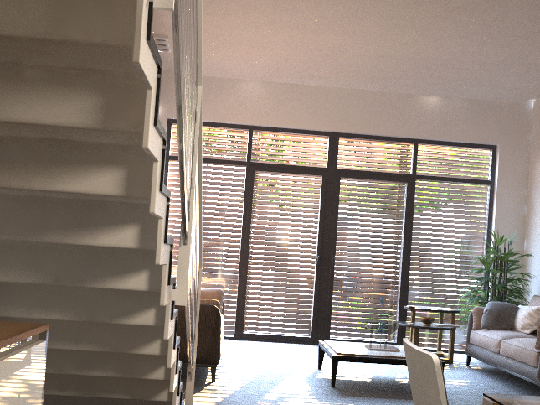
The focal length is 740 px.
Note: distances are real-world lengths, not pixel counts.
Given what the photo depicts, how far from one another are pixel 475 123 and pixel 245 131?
3.16 meters

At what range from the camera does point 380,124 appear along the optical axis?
10.1 meters

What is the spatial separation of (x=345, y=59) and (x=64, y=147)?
20.9 feet

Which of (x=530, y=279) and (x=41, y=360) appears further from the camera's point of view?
(x=530, y=279)

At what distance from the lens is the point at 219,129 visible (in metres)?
10.2

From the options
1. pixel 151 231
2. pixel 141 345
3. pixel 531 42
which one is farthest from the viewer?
pixel 531 42

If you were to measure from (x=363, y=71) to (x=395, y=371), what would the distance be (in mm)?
3523

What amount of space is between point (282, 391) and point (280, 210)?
4161 millimetres

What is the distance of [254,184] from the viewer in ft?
33.4

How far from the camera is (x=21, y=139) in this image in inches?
97.1

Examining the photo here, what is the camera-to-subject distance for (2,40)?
1943 millimetres

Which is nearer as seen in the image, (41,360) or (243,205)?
(41,360)

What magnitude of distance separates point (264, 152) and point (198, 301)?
5.63m

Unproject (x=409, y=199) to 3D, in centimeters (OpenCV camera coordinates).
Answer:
(193, -4, 1019)

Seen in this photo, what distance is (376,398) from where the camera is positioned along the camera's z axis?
622 cm

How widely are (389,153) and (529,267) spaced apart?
2444mm

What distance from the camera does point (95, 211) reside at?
9.03ft

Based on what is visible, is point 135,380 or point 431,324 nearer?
point 135,380

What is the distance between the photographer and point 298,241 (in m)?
10.2

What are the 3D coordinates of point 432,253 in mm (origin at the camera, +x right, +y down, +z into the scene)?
(2255, 710, 10230)

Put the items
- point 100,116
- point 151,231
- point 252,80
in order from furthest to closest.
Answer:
point 252,80 → point 151,231 → point 100,116

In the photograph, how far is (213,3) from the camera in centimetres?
694

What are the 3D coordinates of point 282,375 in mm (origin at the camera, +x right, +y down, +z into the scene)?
(122, 1686, 7162)
